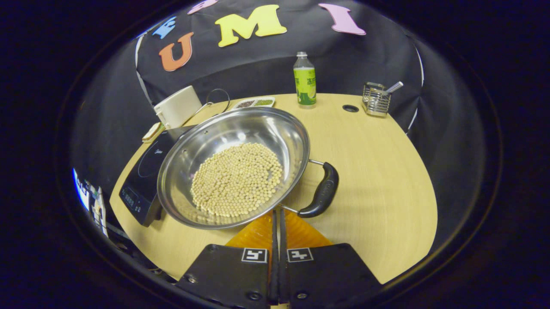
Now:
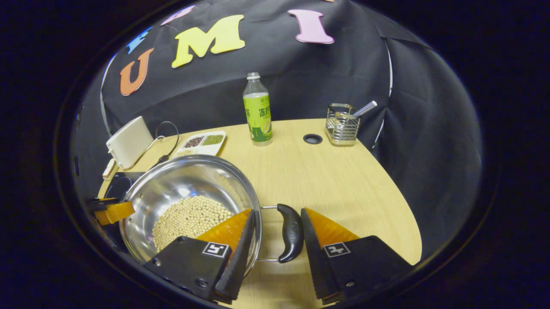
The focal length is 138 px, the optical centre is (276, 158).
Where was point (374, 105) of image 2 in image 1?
[401, 84]
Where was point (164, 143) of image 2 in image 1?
[214, 107]
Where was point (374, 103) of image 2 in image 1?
[400, 83]
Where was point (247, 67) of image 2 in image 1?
[291, 49]
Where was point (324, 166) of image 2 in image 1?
[358, 128]
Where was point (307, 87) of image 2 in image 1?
[346, 68]
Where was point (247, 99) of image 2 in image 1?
[297, 71]
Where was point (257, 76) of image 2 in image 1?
[304, 54]
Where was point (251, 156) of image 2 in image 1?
[298, 116]
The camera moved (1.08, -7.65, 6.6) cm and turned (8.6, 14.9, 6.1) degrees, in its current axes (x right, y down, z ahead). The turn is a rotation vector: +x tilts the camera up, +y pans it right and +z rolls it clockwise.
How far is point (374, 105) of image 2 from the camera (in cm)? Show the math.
Same point in image 1: (401, 84)
Lens distortion: too large to triangulate
Estimated depth ≈ 23.3 cm
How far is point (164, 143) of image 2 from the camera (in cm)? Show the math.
Same point in image 1: (214, 107)
Lens distortion: too large to triangulate
Estimated depth ≈ 42.4 cm
